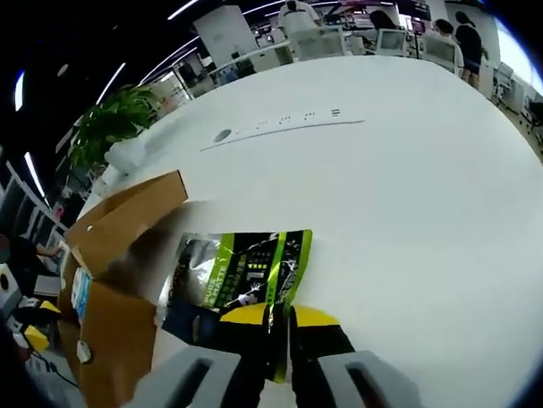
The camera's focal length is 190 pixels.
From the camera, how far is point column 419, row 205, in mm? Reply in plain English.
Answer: In camera coordinates, point column 419, row 205 has a depth of 132 mm.
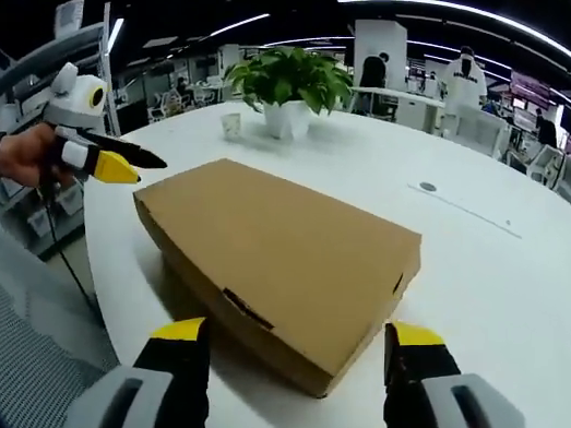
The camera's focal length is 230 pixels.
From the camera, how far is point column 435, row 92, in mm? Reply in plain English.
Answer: In camera coordinates, point column 435, row 92 has a depth of 3809 mm.
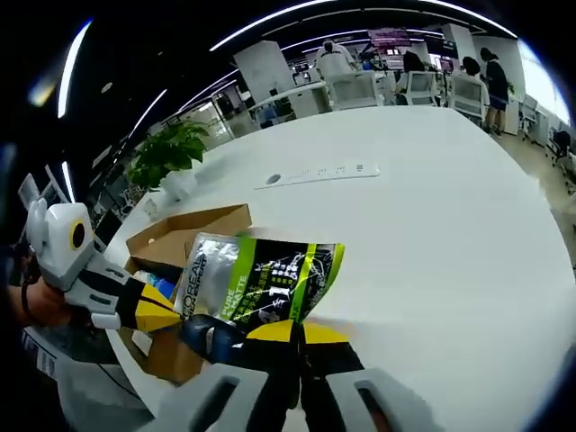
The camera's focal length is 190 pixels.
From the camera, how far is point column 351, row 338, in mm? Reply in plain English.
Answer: In camera coordinates, point column 351, row 338 has a depth of 175 mm.
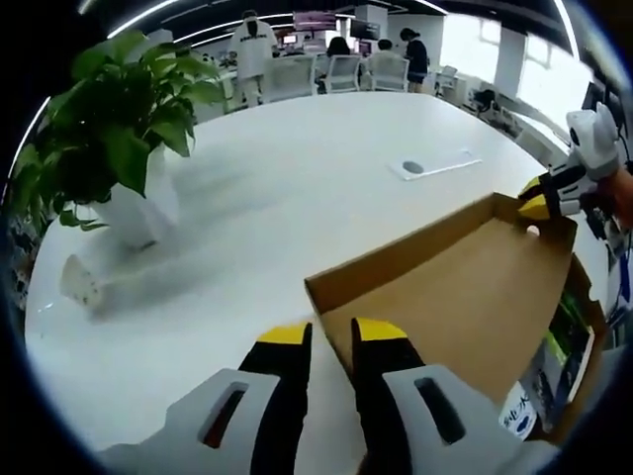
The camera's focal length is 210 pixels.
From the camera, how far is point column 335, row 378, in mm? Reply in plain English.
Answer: In camera coordinates, point column 335, row 378 has a depth of 154 mm.
